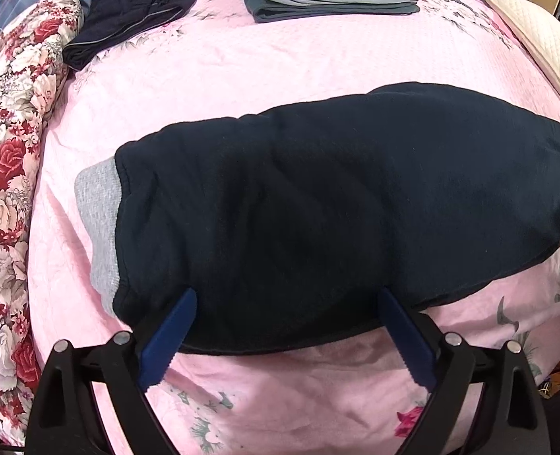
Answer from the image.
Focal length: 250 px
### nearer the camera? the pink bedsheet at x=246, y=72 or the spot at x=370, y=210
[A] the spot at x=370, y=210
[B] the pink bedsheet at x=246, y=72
A

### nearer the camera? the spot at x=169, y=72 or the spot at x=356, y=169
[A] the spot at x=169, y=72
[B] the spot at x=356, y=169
B

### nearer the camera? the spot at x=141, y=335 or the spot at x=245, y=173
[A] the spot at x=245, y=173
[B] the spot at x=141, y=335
B

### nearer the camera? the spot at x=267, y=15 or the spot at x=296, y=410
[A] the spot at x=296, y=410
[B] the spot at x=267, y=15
A

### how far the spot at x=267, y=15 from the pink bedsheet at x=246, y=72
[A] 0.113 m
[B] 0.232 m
A

